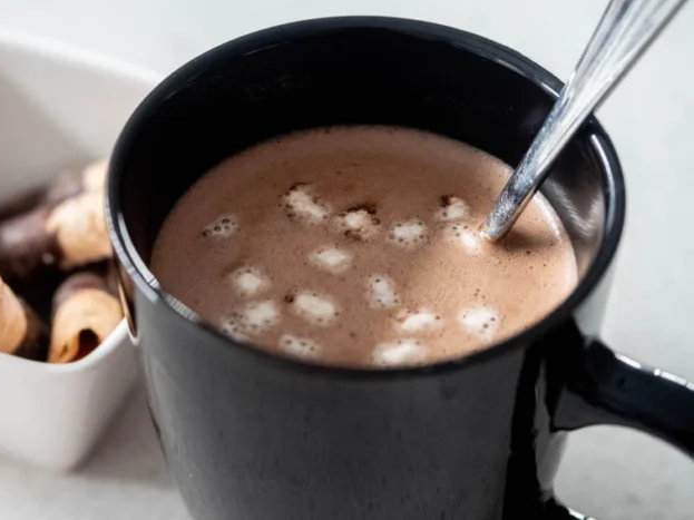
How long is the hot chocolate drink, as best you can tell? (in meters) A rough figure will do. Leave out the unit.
0.07
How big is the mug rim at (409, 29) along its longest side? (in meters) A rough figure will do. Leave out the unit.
0.08
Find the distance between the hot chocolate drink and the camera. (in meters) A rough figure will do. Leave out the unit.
0.28
